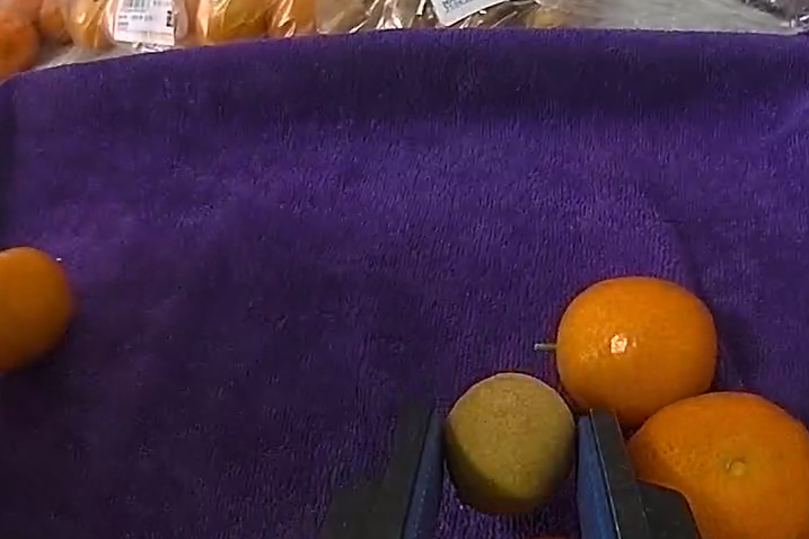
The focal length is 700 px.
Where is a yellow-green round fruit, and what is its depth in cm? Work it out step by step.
Pixel: (511, 434)
Opposite edges: (509, 372), (509, 513)
Apparent size = 513 − 372 = 141 px
Real size ≈ 2.4 cm
Distance = focal length × real size / apparent size = 700 × 2.4 / 141 = 11.9 cm
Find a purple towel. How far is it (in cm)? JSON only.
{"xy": [292, 236], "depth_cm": 19.3}
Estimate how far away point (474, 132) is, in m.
0.210
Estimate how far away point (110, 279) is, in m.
0.186
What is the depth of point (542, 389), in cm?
11.8
